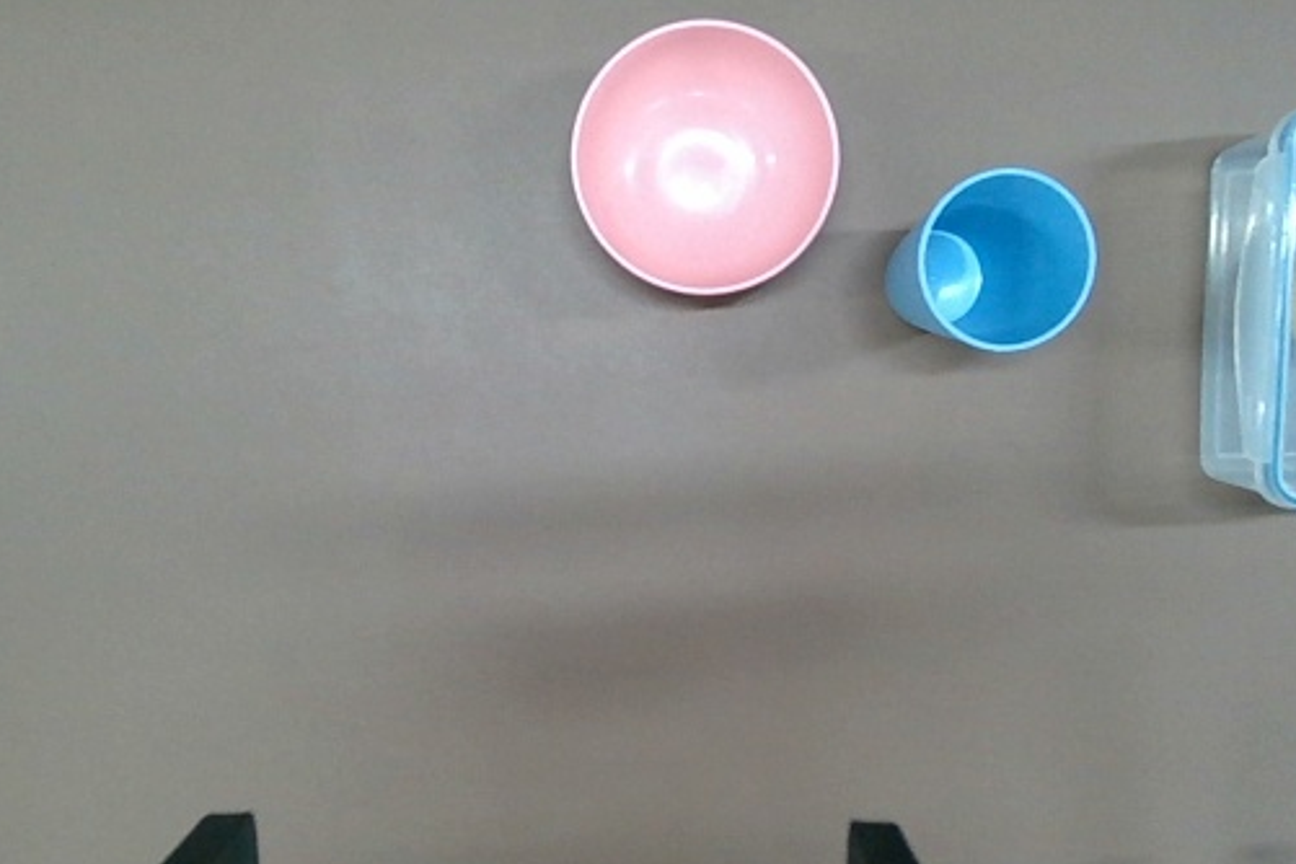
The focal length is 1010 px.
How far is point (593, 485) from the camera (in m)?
0.573
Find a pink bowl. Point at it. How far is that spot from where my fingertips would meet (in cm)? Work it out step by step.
Where the fingertips would meet: pixel (561, 842), depth ≈ 16.4 cm
Pink bowl: pixel (704, 153), depth ≈ 54.0 cm
Forward = object depth - fingertip depth = 54.0 - 16.4 = 37.6 cm
Right of the fingertips ≈ 5.3 cm
Down from the fingertips ≈ -23.5 cm
Distance = √(forward² + right² + down²) = √(37.6² + 5.3² + (-23.5)²) = 44.7 cm
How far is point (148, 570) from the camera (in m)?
0.572
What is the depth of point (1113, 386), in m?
0.574
